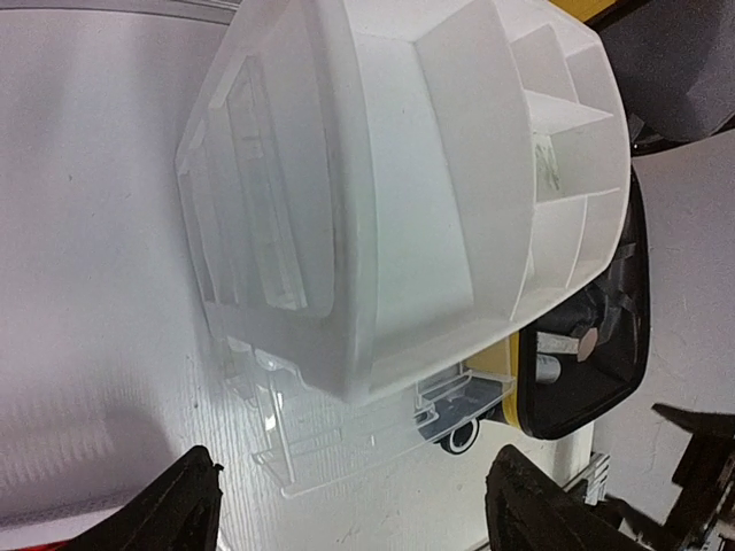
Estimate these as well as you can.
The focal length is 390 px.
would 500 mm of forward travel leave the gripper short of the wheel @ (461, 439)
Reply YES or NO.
NO
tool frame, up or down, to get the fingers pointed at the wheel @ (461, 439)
down
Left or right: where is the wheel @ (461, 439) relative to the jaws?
right
